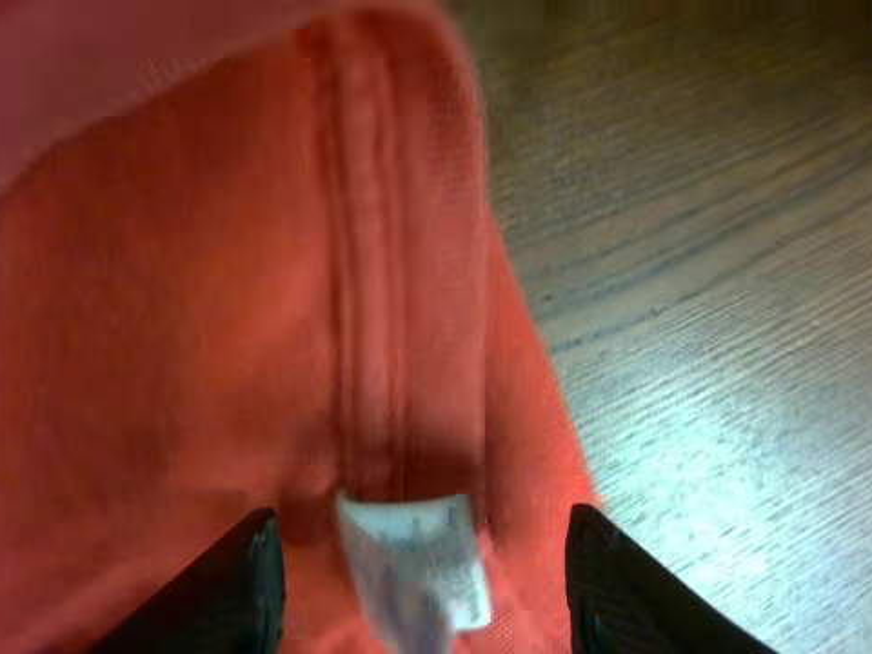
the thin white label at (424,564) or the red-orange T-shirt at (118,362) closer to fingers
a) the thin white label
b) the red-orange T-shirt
a

